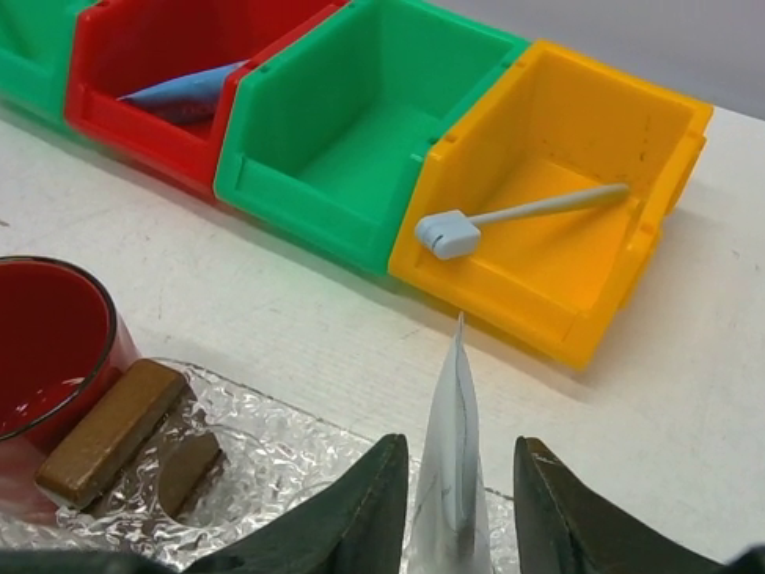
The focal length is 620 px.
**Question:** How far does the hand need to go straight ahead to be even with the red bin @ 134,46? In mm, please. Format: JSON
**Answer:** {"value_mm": 339}

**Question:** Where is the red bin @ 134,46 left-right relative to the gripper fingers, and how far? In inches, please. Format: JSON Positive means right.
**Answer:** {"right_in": -8.5}

